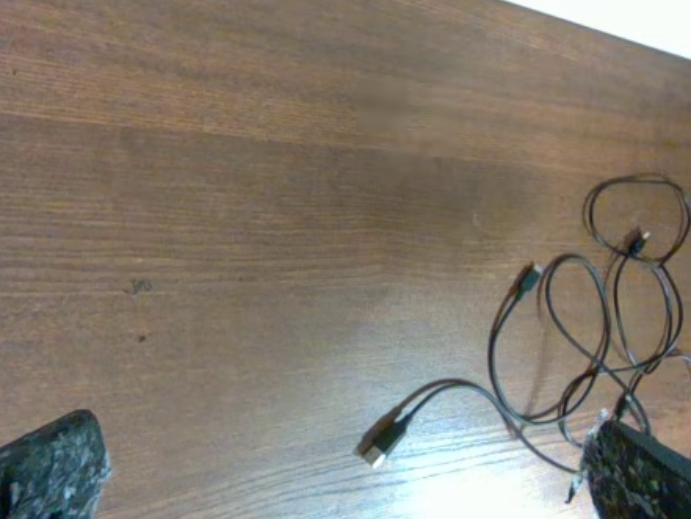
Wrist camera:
- How far apart, point to point, are the USB plug at column 378, row 441 and the spot at pixel column 243, row 408 (meters)? Round it.
- 0.12 metres
- i need the depth for the spot at pixel column 243, row 408
I need it in meters. Round it.
- 0.35 metres
- Compared with the USB plug at column 378, row 441, is the spot at pixel column 162, row 171 farther from the camera?
- no
